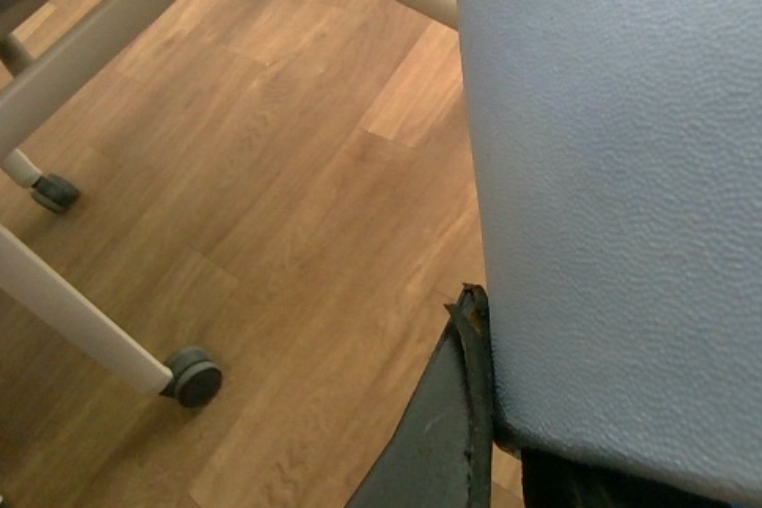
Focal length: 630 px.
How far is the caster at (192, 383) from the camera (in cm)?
68.2
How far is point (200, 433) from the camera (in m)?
0.68
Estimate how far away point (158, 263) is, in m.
0.83
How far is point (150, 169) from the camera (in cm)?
94.2
